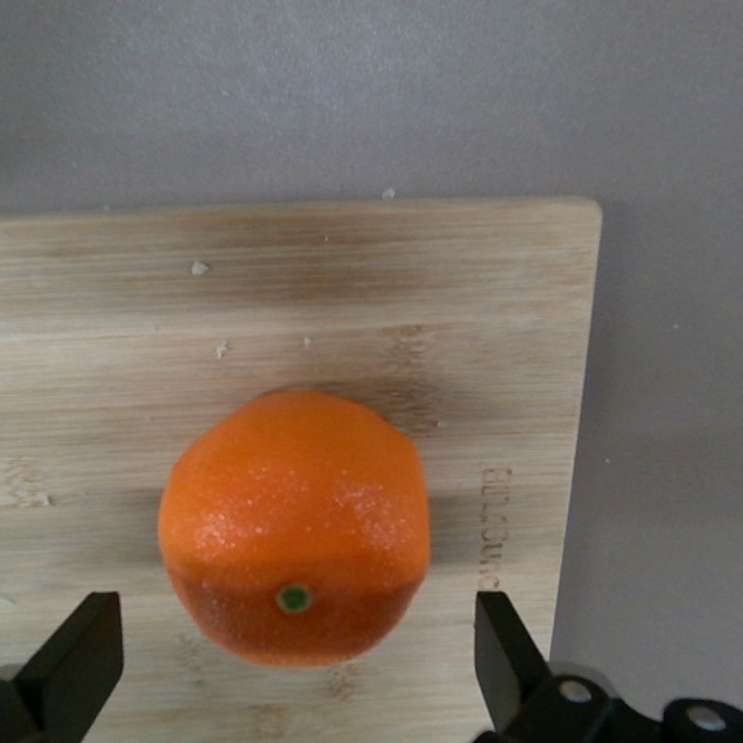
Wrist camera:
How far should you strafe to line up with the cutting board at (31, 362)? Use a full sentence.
The lateral move that lines the hand up with the cutting board is 8.0 centimetres left.
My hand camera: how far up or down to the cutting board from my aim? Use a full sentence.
In the wrist camera image, the vertical offset of the cutting board from the gripper's pointing line is 6.5 centimetres up.
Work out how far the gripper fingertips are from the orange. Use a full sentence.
Measured from the fingertips, the orange is 4.0 centimetres away.
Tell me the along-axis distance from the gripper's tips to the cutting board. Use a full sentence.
The fingertips would draw even with the cutting board after a forward move of 1.7 centimetres.
